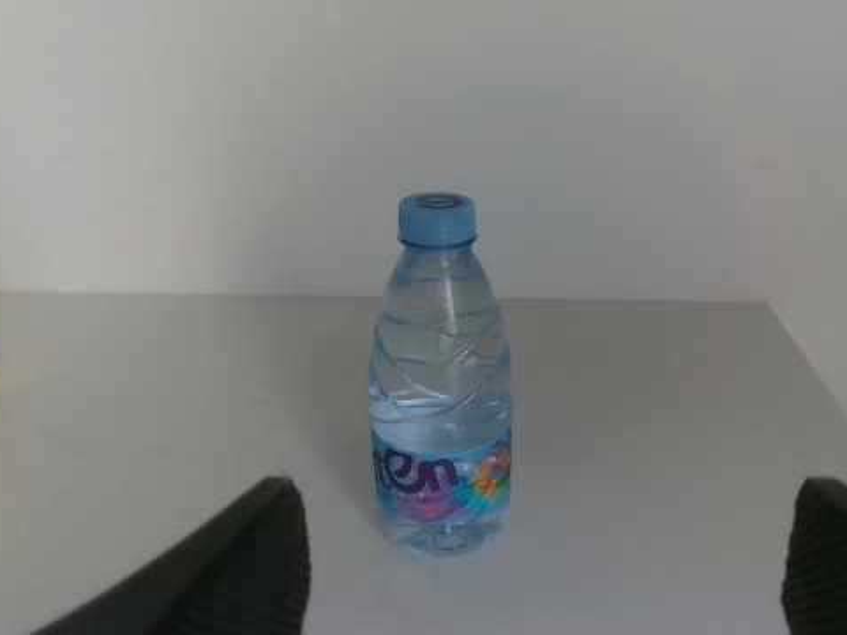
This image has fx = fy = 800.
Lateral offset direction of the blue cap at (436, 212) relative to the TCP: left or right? The blue cap at (436, 212)? left.
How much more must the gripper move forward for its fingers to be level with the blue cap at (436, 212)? Around 21.4 cm to go.
